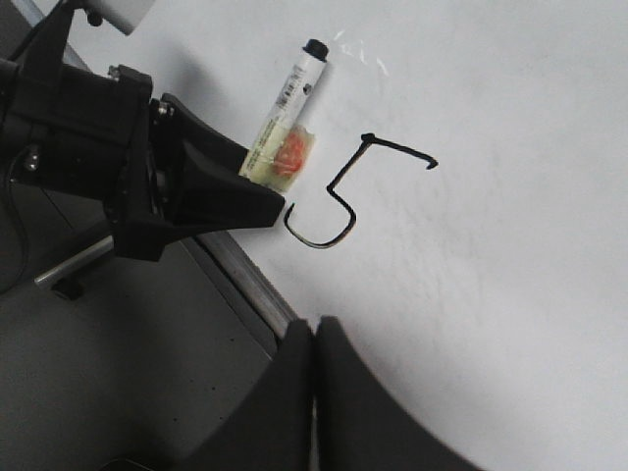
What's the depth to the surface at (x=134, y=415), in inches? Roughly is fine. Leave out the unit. 48
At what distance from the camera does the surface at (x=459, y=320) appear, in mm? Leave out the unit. 254
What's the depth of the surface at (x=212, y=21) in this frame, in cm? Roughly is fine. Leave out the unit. 35
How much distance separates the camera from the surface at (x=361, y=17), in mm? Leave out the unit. 278
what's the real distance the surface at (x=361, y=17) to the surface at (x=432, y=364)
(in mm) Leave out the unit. 200
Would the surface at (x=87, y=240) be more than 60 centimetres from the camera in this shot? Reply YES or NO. YES
